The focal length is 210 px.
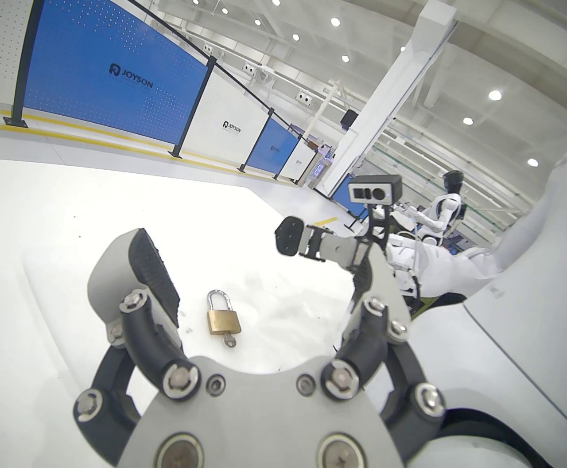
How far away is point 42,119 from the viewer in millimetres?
1477

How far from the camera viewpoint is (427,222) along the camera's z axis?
6.739ft

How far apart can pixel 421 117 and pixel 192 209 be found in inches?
304.54

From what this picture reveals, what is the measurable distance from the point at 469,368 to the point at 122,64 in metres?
2.576

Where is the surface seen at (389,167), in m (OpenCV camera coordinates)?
(3.676, -2.113, 6.303)

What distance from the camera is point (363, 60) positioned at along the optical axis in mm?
5545

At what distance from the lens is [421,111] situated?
5731 millimetres

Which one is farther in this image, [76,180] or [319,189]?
[319,189]

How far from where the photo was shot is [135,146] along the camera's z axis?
2.115 m

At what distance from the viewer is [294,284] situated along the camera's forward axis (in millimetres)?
514

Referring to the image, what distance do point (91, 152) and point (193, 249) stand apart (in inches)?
72.80

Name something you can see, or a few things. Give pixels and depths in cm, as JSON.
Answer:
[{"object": "key", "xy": [228, 340], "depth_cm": 29.1}, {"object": "padlock", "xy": [223, 319], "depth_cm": 30.8}]

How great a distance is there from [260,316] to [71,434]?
0.265 m

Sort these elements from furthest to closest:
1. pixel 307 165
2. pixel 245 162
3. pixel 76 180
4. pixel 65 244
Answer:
pixel 307 165, pixel 245 162, pixel 76 180, pixel 65 244

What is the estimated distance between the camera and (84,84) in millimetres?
1543

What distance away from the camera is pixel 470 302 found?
273 mm

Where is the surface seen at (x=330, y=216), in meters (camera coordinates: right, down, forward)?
(1.333, -0.430, 4.535)

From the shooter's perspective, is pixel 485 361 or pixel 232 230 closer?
pixel 485 361
